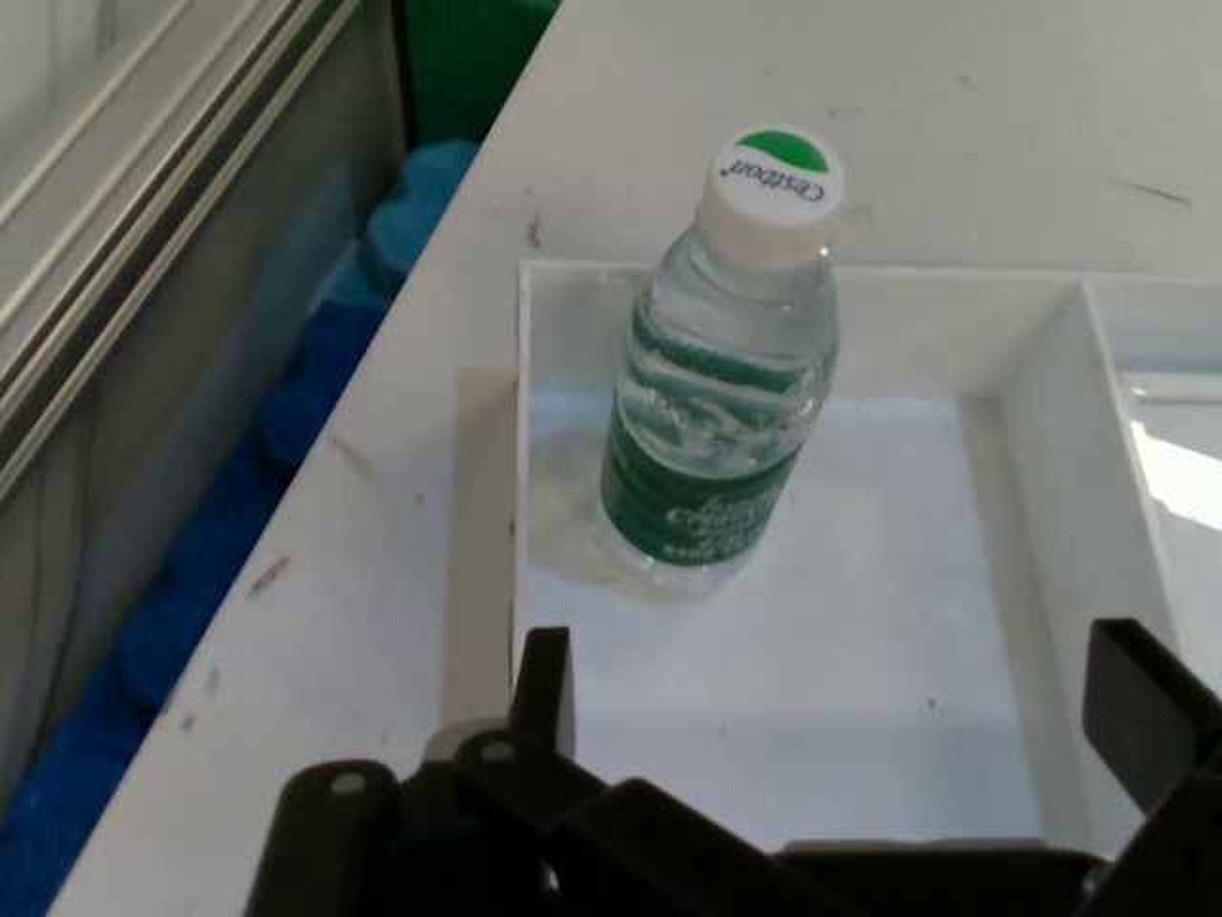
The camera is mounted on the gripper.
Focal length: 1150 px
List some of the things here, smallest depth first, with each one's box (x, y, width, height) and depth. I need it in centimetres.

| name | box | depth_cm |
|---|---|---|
| clear plastic water bottle | [598, 126, 246, 470] | 29.6 |
| white plastic tray | [514, 262, 708, 590] | 41.2 |
| green plastic object | [405, 0, 154, 143] | 79.0 |

